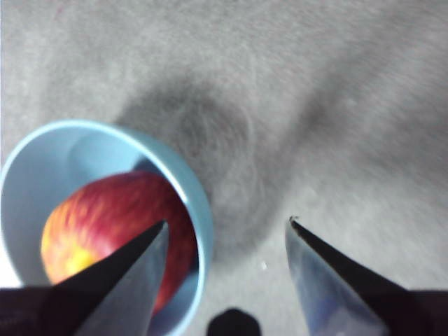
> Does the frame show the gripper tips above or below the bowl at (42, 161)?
In the frame, the gripper tips are below the bowl at (42, 161).
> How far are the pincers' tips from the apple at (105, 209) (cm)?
Around 5.8 cm, I'd say.
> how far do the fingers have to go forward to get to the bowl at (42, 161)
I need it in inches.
Around 2.1 in to go.
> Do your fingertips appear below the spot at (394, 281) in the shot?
No.
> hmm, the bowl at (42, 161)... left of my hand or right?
Left, that's it.
